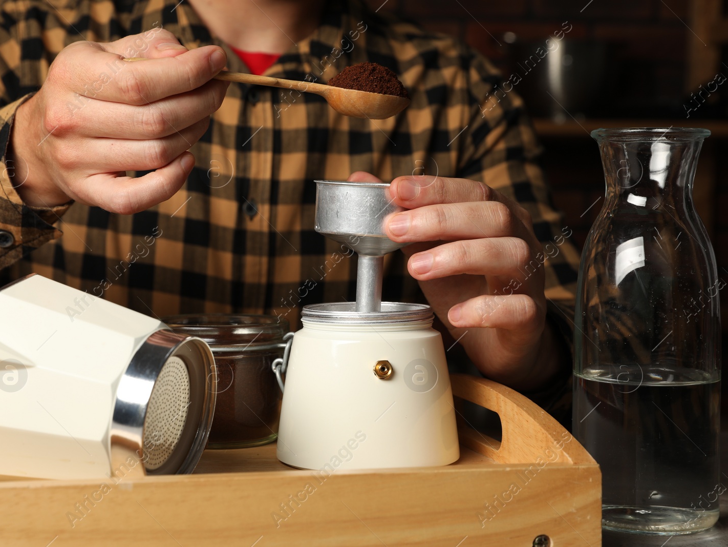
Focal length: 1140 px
### Compute the norm of the vector from the perforated filter plate at <166, 412> to the glass carafe at <648, 338>. No need to be exact.
about 11 in

### Compute the norm of the vector from the glass jar of ground coffee at <240, 374> to the metal funnel at <358, 229>. No need to be exact.
about 5 in

### What's the real length of the glass carafe at <648, 338>, longest dimension? No need to be exact.
about 9 in

